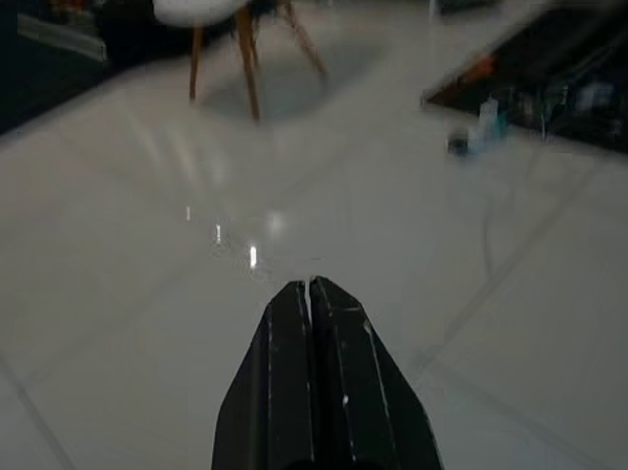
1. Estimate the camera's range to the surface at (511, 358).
Approx. 95.1 cm.
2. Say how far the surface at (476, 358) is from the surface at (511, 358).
Approx. 5.7 cm.
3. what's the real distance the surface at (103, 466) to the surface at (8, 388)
Approx. 28.7 cm.
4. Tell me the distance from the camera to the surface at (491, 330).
Approx. 99.1 cm.
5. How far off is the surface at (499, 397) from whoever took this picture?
Approx. 90.6 cm.
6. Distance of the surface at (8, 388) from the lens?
Approx. 100.9 cm.
